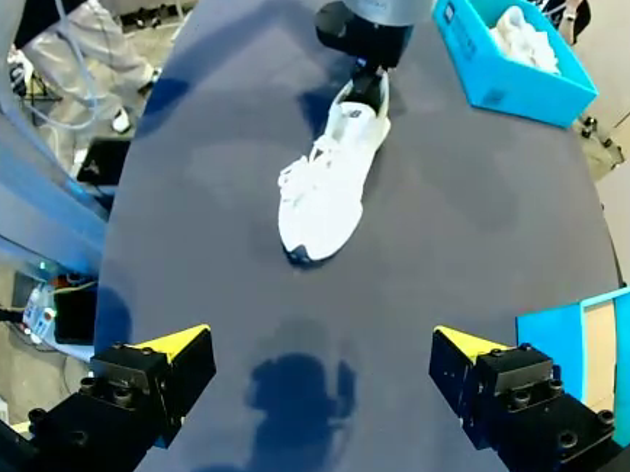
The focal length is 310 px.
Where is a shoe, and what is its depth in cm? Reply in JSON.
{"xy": [321, 186], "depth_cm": 37.7}
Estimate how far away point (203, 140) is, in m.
0.471
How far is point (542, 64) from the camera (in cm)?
51.0
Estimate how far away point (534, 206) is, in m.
0.463
